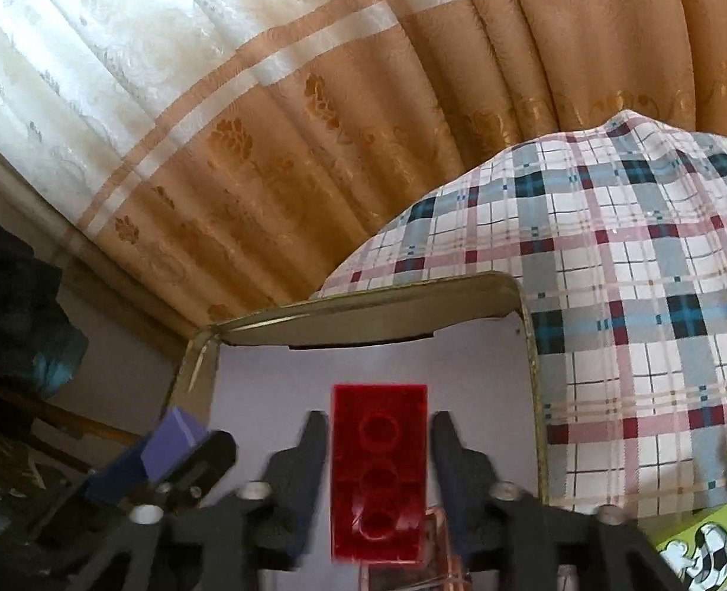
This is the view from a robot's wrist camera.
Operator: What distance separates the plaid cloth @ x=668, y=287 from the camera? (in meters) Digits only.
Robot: 0.142
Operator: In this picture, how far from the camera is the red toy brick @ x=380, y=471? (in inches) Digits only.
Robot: 4.0
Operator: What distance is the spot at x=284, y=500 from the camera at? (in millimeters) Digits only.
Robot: 73
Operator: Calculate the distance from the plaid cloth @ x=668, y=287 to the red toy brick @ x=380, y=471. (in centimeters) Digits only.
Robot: 17.1
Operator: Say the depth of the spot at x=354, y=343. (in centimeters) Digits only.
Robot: 20.9
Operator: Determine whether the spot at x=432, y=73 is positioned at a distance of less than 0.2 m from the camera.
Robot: nope
